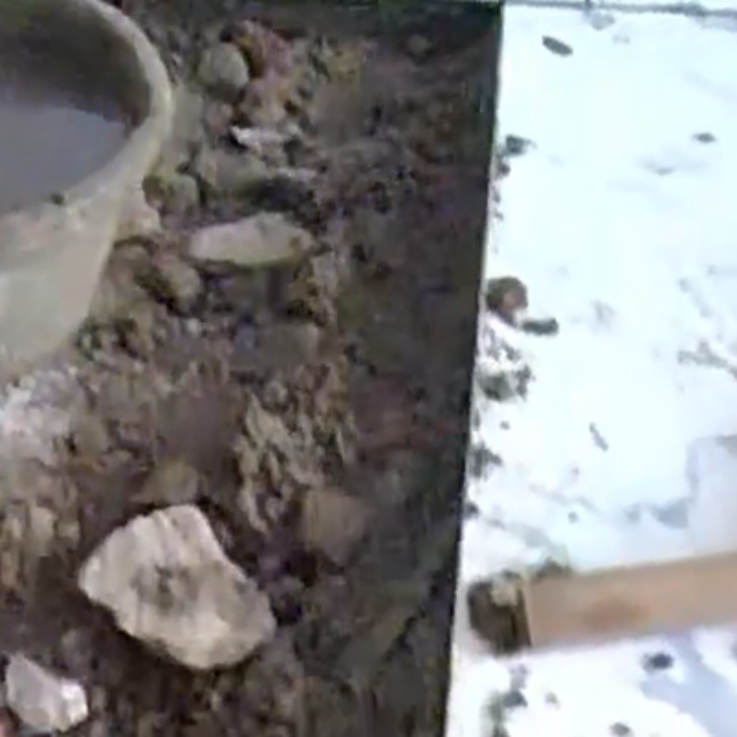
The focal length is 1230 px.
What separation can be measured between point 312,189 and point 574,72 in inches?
6.88

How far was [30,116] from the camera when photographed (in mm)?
664

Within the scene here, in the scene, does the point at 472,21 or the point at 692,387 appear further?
the point at 472,21

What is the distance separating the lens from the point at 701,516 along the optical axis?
55.8 cm

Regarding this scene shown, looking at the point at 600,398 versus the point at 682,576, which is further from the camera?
the point at 600,398

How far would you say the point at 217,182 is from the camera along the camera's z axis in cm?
78.2

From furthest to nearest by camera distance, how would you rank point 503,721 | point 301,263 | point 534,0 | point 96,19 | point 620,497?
point 534,0 > point 301,263 > point 96,19 > point 620,497 > point 503,721

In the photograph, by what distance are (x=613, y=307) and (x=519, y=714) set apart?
0.718 feet

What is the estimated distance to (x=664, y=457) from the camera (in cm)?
57.4

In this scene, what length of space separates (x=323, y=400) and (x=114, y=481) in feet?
0.375

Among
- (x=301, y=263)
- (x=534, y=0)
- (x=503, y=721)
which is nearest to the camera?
(x=503, y=721)

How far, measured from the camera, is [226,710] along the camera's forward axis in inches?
21.26

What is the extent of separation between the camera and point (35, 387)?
682 millimetres

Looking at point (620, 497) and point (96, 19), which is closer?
point (620, 497)

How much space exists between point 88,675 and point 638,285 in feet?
1.076

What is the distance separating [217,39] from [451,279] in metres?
0.270

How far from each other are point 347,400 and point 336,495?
57 millimetres

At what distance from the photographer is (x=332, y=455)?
0.607 metres

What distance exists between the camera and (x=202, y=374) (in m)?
0.665

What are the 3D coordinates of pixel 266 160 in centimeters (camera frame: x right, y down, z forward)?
(-6.5, -13.4, 78.4)

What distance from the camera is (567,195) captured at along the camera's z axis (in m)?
0.682

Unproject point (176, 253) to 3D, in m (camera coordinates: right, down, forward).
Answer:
(-0.117, -0.069, 0.740)

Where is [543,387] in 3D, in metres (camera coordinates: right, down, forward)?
(0.082, 0.008, 0.601)
